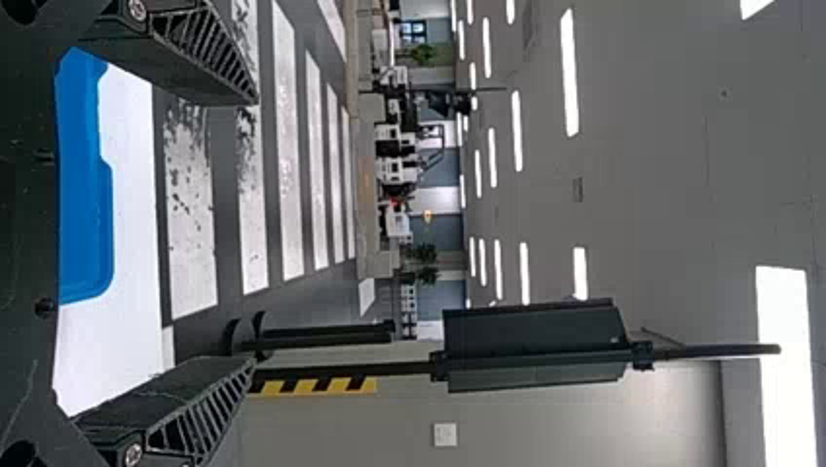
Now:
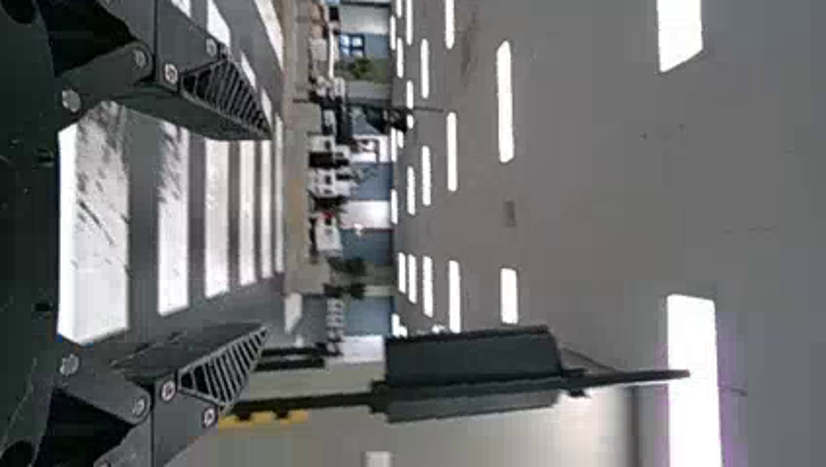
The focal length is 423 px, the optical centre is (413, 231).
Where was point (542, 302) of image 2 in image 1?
[614, 281]
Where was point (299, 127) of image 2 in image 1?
[365, 118]
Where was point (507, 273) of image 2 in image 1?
[579, 252]
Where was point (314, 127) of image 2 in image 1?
[380, 117]
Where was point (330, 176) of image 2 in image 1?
[396, 163]
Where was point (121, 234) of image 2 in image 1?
[208, 222]
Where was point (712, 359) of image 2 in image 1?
[803, 332]
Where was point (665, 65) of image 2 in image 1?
[746, 11]
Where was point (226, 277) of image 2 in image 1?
[302, 262]
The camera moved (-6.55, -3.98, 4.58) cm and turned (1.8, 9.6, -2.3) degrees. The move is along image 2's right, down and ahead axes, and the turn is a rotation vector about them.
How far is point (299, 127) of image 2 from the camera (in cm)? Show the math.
In image 1: (365, 118)
Lens distortion: small
Without the rotation = (365, 118) rotated by (-1.8, -9.6, 2.3) degrees = (296, 125)
Shift in x = 296 - 299 = -3 px, too small to triangulate
Estimated depth ≈ 678.9 cm
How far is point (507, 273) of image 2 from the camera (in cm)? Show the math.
In image 1: (579, 252)
Lens distortion: small
Without the rotation = (579, 252) rotated by (-1.8, -9.6, 2.3) degrees = (501, 269)
Shift in x = 501 - 507 = -6 px, too small to triangulate
Estimated depth ≈ 441.4 cm
